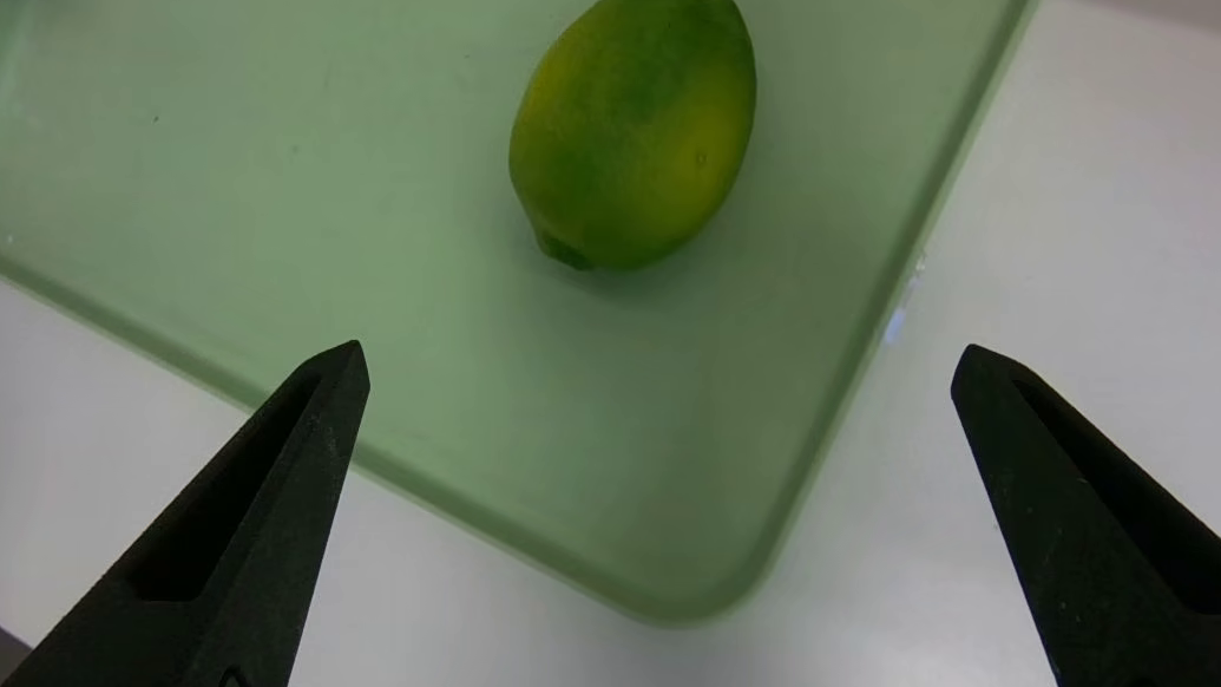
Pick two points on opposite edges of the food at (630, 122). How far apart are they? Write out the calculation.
Real span ≈ 6.1 cm
Opposite edges: (527, 88), (741, 160)
Apparent span = sqrt((741 - 527)^2 + (160 - 88)^2) = 226 px
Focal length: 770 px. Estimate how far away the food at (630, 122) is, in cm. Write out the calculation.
Distance from the camera = focal length * real span / apparent span = 770 * 6.1 / 226 = 20.8 cm
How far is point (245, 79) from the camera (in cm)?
29.5
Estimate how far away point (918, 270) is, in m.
0.236
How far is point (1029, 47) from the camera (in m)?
0.228
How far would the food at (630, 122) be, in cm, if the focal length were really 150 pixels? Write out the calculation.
Distance from the camera = focal length * real span / apparent span = 150 * 6.1 / 226 = 4.0 cm
